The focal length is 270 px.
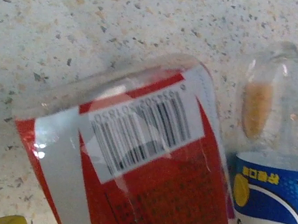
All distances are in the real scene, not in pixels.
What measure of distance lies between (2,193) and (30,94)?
45 millimetres

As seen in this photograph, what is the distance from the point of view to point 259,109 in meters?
0.156

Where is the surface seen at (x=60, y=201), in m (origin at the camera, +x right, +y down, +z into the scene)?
(-0.024, 0.024, 0.073)

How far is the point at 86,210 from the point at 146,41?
0.096 meters

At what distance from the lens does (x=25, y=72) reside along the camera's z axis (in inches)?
4.72

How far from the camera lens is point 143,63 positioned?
0.142 m

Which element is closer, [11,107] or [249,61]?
[11,107]

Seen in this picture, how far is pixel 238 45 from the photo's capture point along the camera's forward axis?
0.170m

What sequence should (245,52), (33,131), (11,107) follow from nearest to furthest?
1. (33,131)
2. (11,107)
3. (245,52)

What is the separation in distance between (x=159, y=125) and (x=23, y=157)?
3.02 inches

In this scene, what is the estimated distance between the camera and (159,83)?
0.249ft

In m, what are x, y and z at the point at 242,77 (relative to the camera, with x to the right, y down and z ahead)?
(0.060, -0.022, 0.173)

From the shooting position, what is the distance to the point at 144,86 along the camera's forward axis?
0.075m

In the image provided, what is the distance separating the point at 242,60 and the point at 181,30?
47 millimetres

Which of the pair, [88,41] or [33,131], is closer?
[33,131]

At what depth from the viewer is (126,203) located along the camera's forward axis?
0.240ft

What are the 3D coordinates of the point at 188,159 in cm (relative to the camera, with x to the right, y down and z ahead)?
(1.2, 1.4, 8.0)

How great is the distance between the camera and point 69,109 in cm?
6.9

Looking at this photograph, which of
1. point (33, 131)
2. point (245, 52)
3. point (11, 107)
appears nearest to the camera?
point (33, 131)

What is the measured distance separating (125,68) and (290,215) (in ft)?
0.357

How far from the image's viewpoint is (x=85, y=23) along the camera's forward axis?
130mm

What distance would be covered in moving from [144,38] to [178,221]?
9.5cm

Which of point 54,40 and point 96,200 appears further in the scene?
point 54,40
